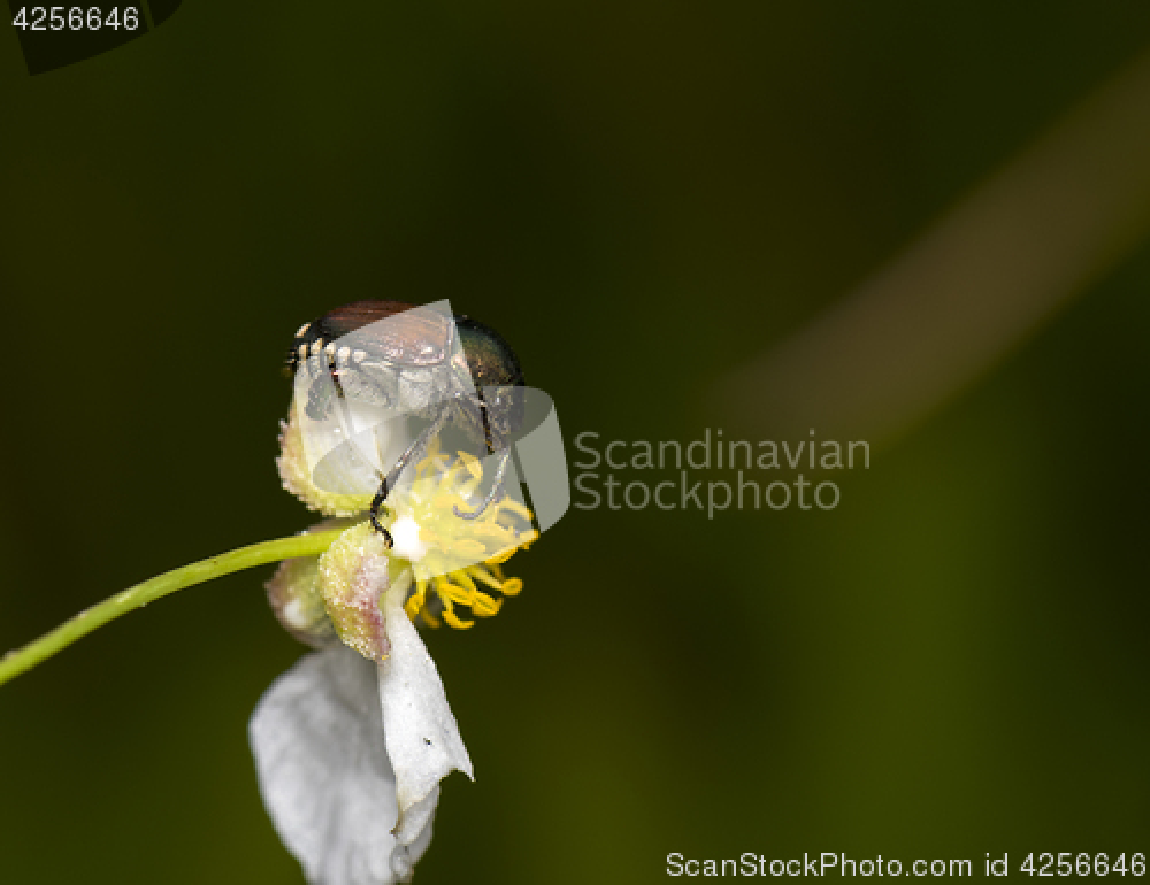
### How far from the yellow flower center @ (456, 543) is the beetle @ (415, 378)?
~9 mm.

### For this image, determine the depth of the yellow flower center.
~79 mm.

